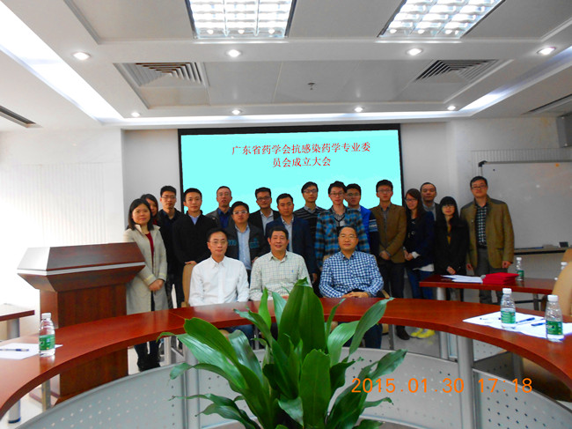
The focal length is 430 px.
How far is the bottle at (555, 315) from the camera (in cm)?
168.0
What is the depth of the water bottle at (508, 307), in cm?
186.0
